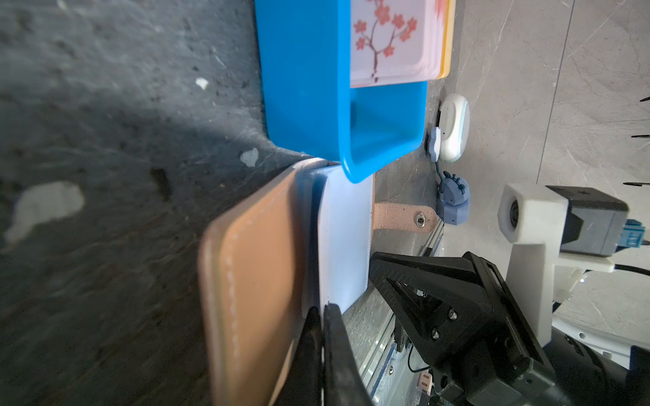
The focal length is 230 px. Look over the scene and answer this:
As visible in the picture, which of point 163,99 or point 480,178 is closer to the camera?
point 163,99

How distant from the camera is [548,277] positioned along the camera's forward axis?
131 mm

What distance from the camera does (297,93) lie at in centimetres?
7.2

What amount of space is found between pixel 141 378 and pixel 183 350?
0.011 metres

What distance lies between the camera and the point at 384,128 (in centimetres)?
13.6

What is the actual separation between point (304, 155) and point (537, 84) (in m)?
0.611

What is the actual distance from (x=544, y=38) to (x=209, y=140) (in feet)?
2.193

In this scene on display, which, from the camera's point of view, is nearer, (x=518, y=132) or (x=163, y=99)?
(x=163, y=99)

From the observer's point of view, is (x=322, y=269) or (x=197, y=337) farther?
(x=322, y=269)

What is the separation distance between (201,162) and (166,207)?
16 millimetres

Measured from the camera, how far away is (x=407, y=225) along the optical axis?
7.03 inches

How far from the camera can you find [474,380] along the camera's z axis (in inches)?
5.58

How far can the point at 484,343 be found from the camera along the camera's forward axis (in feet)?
0.481

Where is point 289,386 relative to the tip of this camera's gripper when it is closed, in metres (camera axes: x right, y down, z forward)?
(-0.010, -0.001, -0.033)

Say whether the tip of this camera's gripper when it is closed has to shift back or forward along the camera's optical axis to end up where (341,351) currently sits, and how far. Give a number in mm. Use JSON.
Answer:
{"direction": "back", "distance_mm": 23}

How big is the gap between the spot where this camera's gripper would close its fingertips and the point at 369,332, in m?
0.155

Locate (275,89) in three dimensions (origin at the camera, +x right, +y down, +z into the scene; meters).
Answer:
(-0.017, -0.034, 0.079)

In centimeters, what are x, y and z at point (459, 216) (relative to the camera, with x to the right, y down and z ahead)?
(27.5, 4.2, 46.1)

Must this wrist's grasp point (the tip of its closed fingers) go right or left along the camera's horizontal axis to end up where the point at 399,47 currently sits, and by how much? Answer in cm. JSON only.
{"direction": "right", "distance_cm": 2.4}

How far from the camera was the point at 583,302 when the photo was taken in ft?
1.638

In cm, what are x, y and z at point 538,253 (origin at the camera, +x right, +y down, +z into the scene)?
(12.8, 3.3, 13.5)

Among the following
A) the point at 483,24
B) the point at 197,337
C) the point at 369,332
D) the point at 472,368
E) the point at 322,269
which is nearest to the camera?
the point at 197,337

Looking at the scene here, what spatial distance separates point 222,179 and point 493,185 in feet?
2.124

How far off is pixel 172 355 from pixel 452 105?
41.8 centimetres

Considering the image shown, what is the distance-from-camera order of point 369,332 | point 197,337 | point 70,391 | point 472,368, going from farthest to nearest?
1. point 369,332
2. point 472,368
3. point 197,337
4. point 70,391

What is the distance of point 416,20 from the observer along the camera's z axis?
6.9cm

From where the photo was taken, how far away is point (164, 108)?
0.061 m
